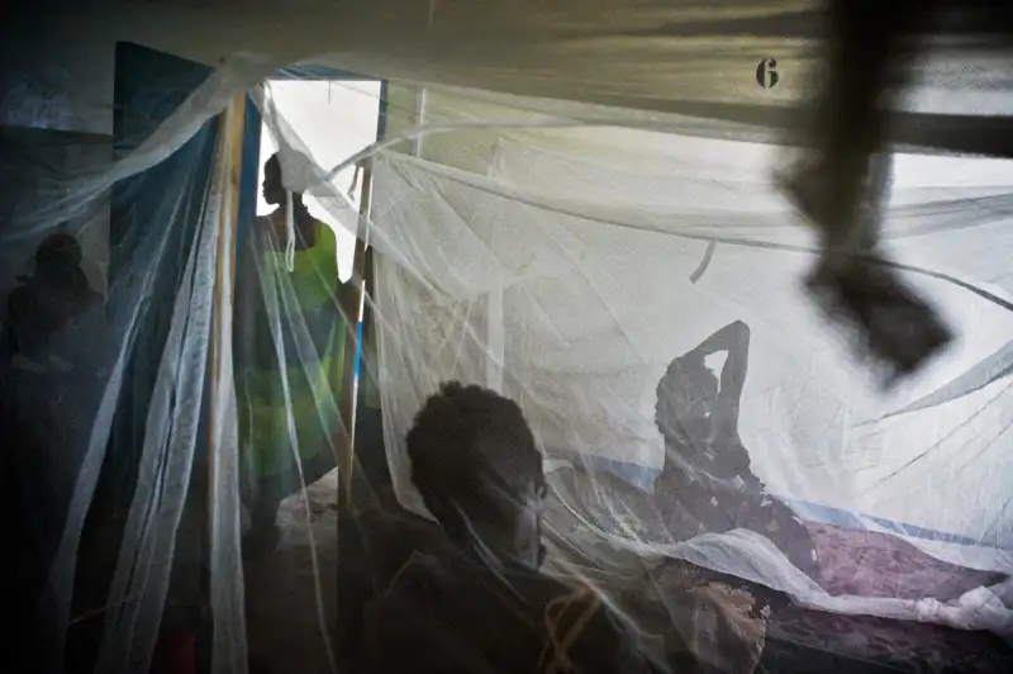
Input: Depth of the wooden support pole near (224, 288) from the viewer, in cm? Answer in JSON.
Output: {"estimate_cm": 382.5}
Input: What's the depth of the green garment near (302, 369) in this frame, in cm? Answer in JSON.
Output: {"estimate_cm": 385.0}
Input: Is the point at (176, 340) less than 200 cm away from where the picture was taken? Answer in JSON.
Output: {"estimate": false}
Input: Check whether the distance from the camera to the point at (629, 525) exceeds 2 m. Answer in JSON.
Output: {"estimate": true}
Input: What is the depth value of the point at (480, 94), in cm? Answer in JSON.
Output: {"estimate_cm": 343.6}
